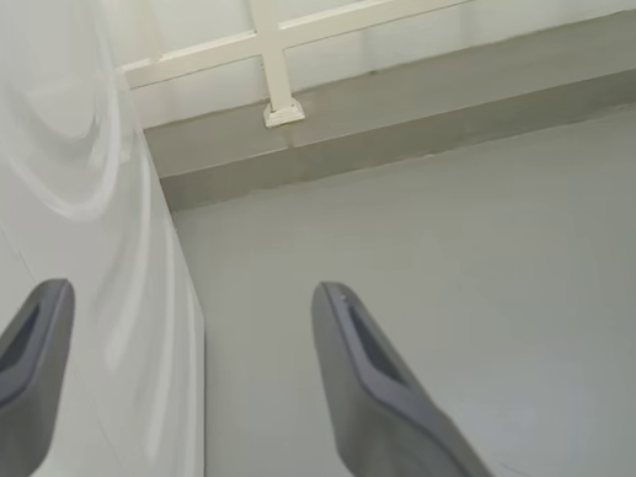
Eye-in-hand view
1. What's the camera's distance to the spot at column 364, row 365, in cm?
9.0
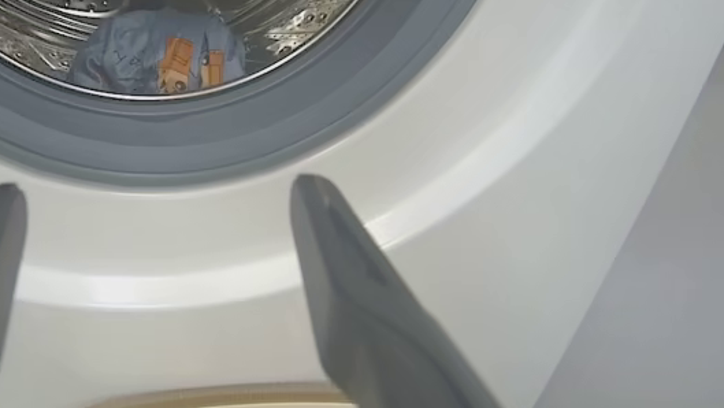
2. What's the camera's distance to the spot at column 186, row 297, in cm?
37.8
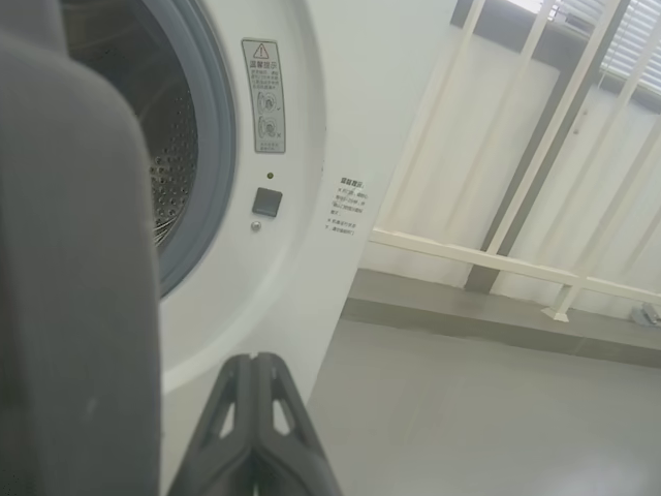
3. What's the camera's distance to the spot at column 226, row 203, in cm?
38.8
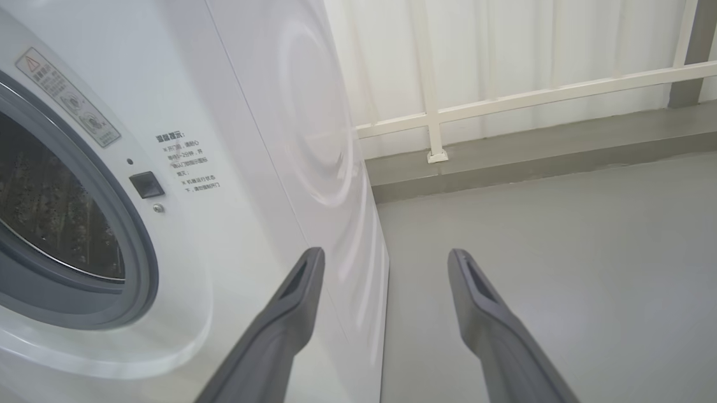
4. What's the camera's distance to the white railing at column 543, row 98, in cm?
87.1
